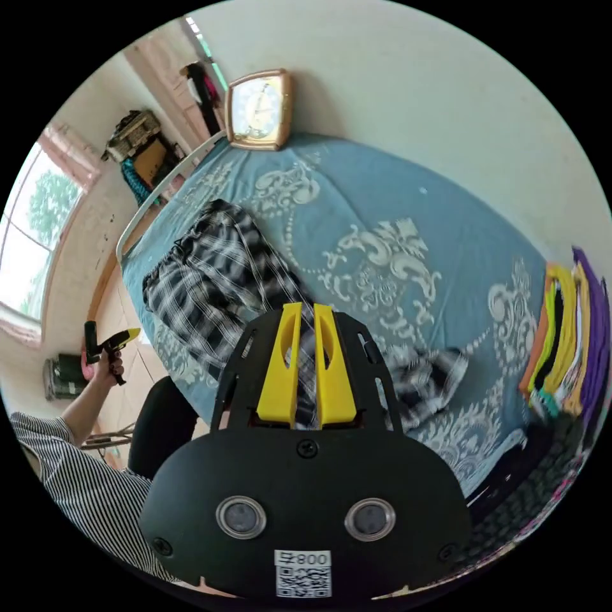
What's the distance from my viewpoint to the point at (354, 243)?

about 0.409 metres

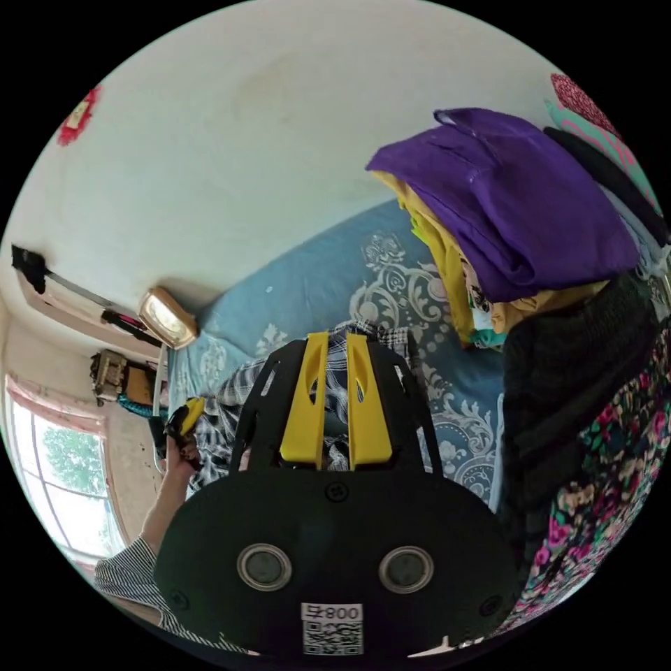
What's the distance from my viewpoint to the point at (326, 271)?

about 0.554 metres

